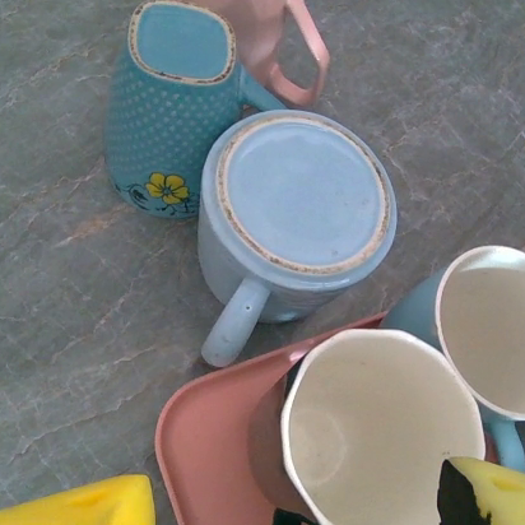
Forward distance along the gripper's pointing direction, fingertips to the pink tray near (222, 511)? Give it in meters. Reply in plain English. 0.121 meters more.
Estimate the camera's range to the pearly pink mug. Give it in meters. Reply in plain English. About 0.280 meters from the camera.
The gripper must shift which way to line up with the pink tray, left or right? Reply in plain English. Should be left.
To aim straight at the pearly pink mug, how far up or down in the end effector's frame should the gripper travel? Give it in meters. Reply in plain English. 0.094 meters up relative to the gripper axis.
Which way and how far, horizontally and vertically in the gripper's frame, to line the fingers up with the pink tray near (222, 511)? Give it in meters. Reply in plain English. It's 0.038 meters left and 0.147 meters down in the gripper's frame.
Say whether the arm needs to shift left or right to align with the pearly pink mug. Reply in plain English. Pretty sure it's left.
